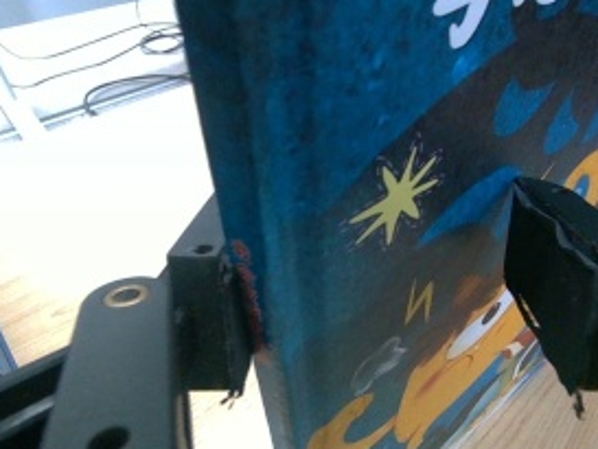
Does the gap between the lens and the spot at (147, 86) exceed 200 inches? No
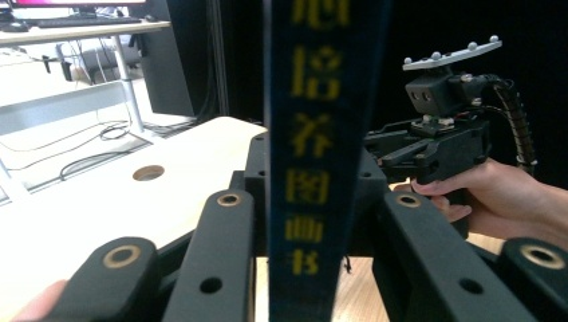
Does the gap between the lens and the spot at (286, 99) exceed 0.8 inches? Yes
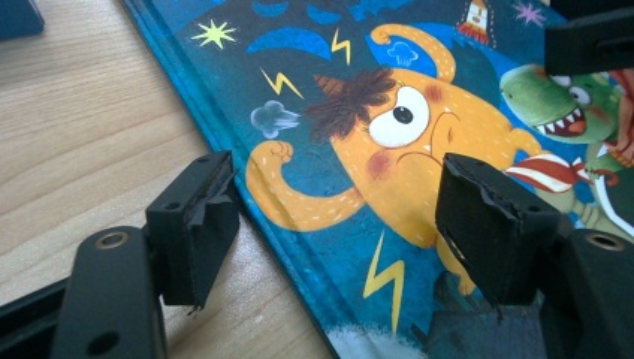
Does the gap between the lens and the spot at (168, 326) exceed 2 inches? Yes
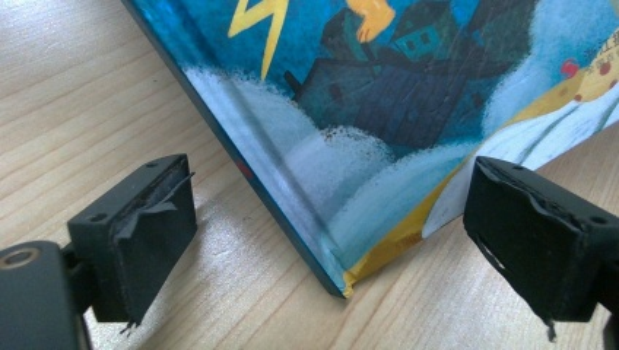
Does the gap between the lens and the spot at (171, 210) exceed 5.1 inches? No
